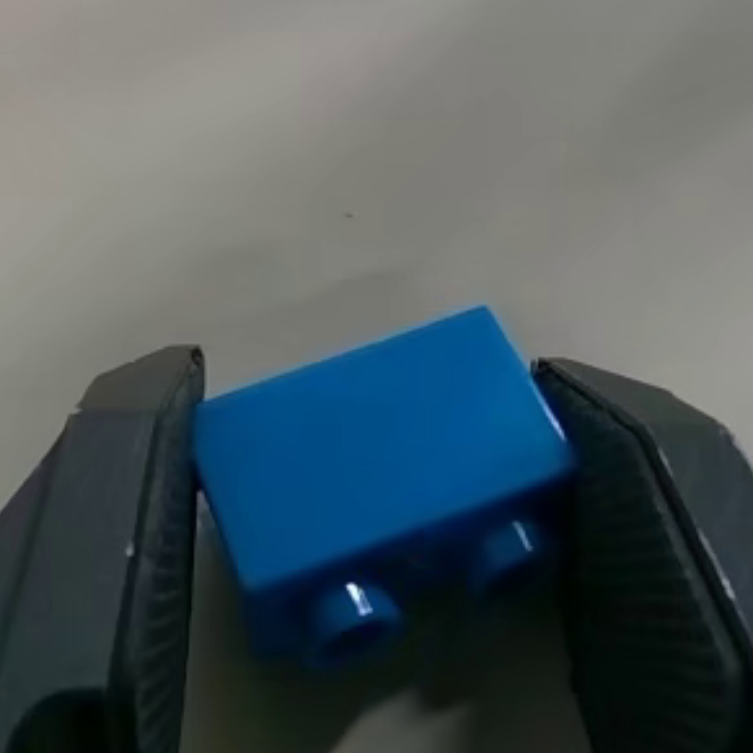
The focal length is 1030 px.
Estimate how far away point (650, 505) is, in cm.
7.2
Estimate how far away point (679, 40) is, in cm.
13.1
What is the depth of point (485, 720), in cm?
8.6
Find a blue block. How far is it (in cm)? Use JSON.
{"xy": [379, 472], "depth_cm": 8.9}
